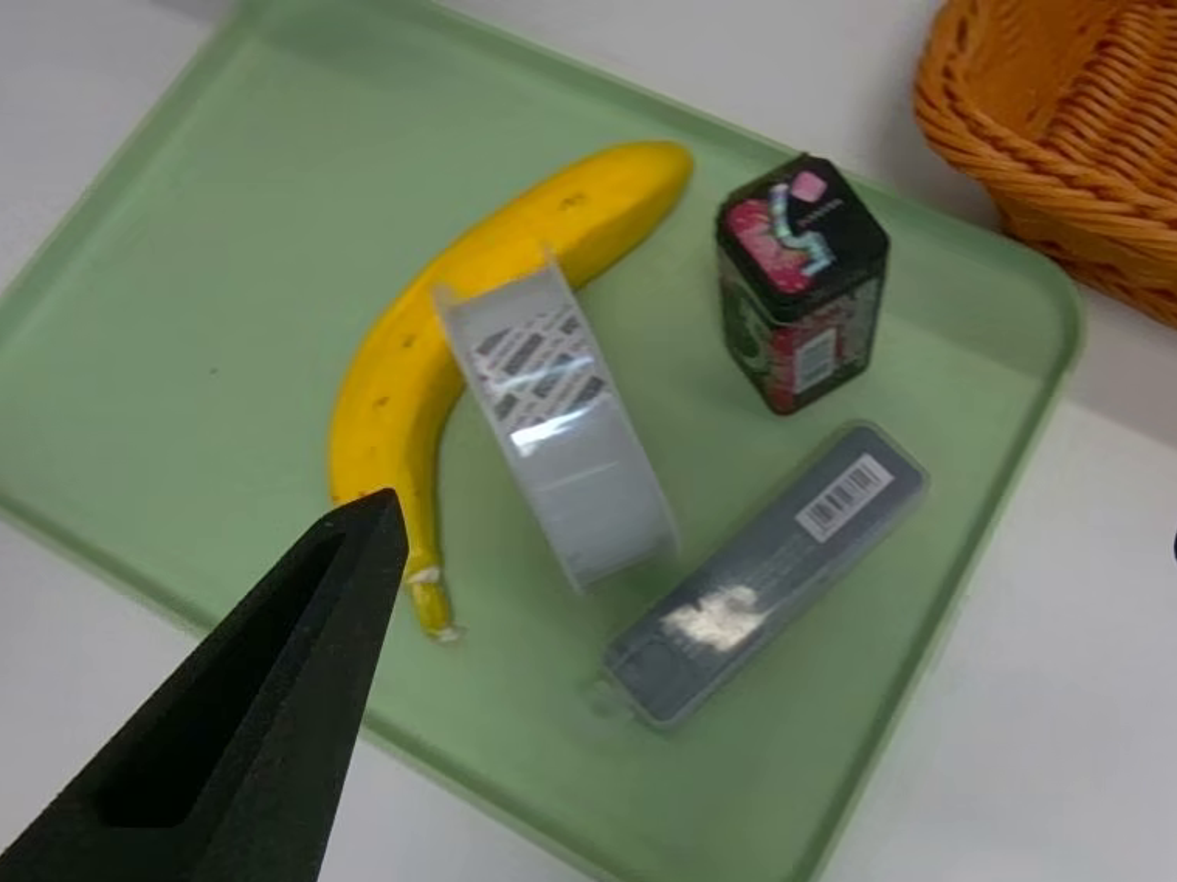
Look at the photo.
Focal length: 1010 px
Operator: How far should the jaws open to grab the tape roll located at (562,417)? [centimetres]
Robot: 3
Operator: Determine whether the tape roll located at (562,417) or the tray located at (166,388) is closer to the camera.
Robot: tape roll
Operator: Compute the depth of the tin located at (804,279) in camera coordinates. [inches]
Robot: 12
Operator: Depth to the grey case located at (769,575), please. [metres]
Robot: 0.34
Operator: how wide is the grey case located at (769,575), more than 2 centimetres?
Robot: yes
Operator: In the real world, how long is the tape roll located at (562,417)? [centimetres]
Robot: 9
